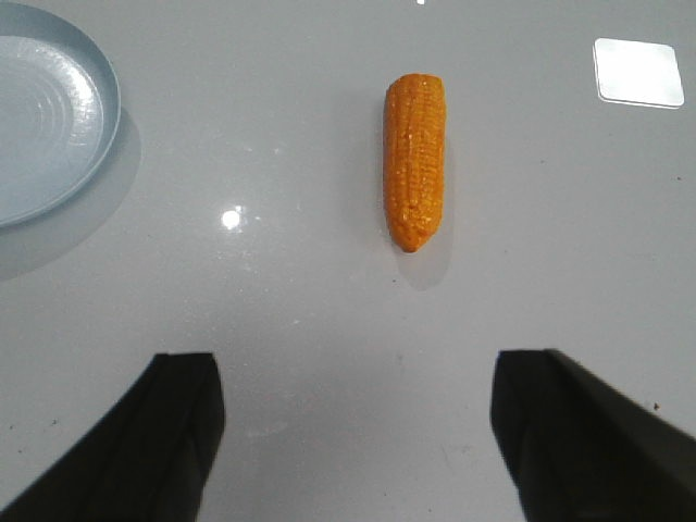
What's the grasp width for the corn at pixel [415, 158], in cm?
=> Around 4.0 centimeters.
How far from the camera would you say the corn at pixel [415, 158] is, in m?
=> Around 0.348 meters.
